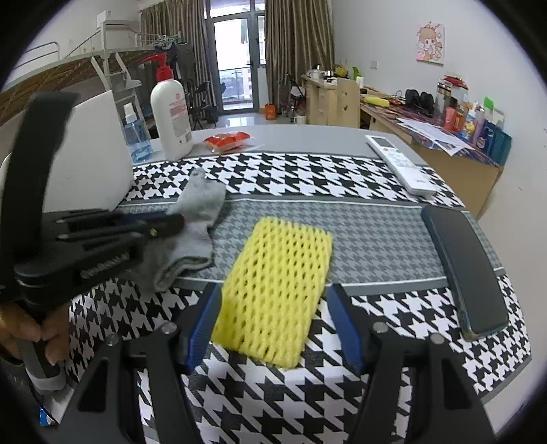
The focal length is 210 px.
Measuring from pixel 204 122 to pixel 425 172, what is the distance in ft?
11.418

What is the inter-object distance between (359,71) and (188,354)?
272.7cm

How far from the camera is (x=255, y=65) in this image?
2755 millimetres

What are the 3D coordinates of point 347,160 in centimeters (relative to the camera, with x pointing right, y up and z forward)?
(11.5, 11.3, 29.9)

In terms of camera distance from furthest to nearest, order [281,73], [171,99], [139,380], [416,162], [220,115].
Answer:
[220,115] → [281,73] → [416,162] → [171,99] → [139,380]

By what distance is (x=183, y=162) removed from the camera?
0.318 metres

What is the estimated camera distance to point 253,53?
2.592 metres

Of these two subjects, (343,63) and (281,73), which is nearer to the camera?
(343,63)

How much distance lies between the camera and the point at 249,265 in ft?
0.511

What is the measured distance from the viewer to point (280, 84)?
2789 millimetres

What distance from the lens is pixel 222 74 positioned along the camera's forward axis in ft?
9.453

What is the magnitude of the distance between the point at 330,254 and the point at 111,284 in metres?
0.203

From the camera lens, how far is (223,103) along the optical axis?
130.31 inches

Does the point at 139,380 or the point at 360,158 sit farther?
the point at 360,158

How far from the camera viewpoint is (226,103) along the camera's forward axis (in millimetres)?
3321

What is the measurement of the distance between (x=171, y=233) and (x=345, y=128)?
0.426m

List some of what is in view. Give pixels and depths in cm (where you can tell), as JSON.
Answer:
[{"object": "white pump bottle", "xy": [171, 115], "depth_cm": 26.9}, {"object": "dark phone", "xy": [465, 269]}, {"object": "yellow foam net sleeve", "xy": [276, 284]}, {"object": "sock", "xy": [200, 204], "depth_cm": 19.1}, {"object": "blue bottle", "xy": [137, 136], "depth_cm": 31.6}, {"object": "white remote", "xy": [400, 164], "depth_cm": 25.4}]

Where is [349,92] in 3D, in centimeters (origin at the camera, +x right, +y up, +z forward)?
(36.3, 67.9, 80.0)
